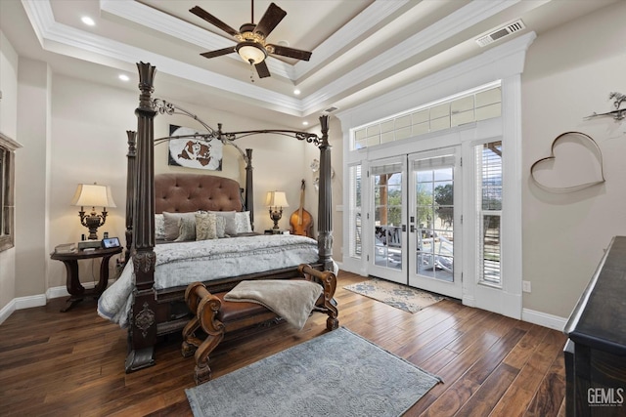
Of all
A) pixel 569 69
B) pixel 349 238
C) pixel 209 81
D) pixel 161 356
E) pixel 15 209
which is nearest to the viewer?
pixel 161 356

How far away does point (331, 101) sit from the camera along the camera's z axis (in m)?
4.48

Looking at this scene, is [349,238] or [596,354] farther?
[349,238]

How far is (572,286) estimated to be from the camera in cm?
251

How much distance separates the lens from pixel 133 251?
2018mm

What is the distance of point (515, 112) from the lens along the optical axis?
2.84m

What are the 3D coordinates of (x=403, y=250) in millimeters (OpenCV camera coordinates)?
(1429, 664, 4016)

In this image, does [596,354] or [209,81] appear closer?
[596,354]

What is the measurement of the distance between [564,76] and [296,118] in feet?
12.8

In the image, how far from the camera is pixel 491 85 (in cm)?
310

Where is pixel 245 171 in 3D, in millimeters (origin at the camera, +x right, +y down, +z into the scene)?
(-1359, -743, 5082)

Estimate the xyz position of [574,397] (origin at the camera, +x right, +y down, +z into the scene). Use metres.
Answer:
(0.54, 0.39, 0.53)

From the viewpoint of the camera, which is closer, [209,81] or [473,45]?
[473,45]

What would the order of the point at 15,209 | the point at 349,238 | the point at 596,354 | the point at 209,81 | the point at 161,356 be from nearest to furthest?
the point at 596,354 < the point at 161,356 < the point at 15,209 < the point at 209,81 < the point at 349,238

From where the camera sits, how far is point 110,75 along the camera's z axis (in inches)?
137

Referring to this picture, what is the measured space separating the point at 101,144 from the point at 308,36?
11.0 feet

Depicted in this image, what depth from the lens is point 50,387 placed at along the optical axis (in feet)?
5.74

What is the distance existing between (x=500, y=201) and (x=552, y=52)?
1.60 meters

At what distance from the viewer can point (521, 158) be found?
2812 millimetres

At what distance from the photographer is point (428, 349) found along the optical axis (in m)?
2.26

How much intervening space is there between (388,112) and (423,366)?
11.7 ft

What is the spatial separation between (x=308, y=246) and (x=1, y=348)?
287 cm

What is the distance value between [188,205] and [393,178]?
3.41 m
